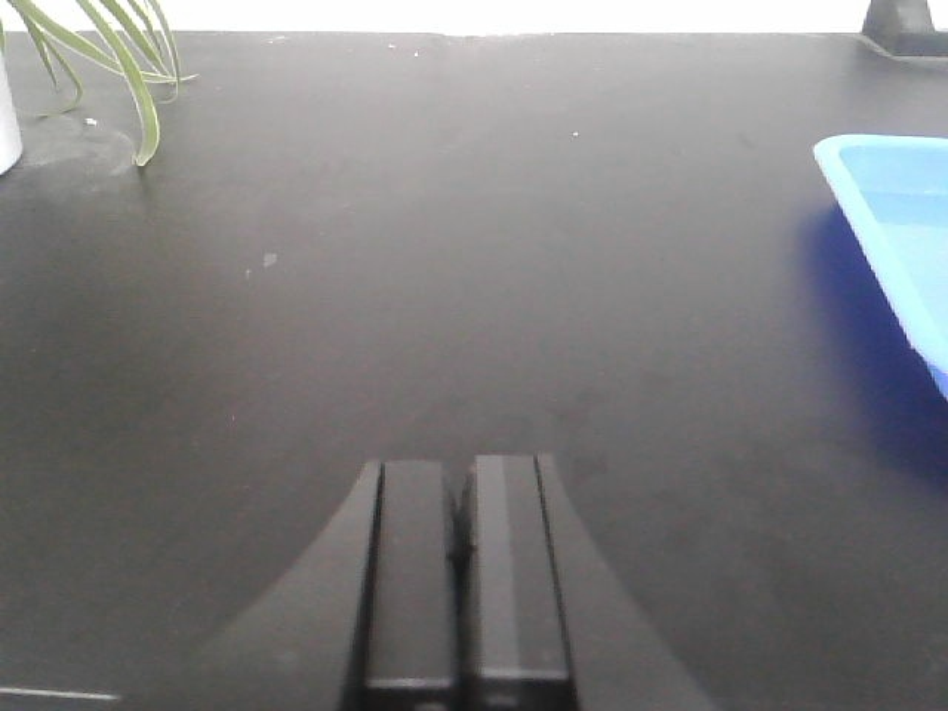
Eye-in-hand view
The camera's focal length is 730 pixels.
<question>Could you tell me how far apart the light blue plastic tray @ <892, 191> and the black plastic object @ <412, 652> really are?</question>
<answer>approximately 495 mm</answer>
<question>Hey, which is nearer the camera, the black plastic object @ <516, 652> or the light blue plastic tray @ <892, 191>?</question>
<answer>the black plastic object</answer>
